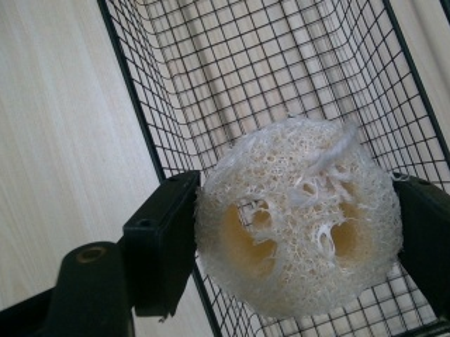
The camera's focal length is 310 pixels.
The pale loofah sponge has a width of 5 centimetres.
